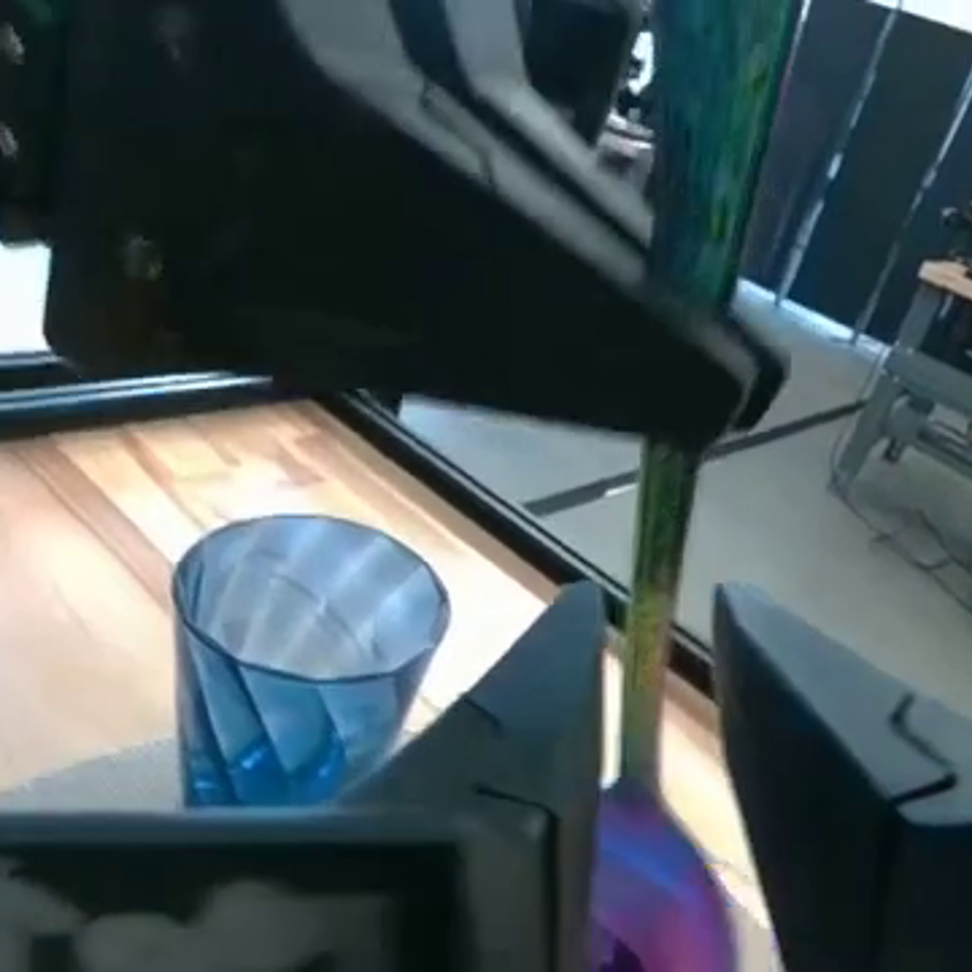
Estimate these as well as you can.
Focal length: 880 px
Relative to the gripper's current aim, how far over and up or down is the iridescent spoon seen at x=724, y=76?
right by 0.003 metres, up by 0.062 metres
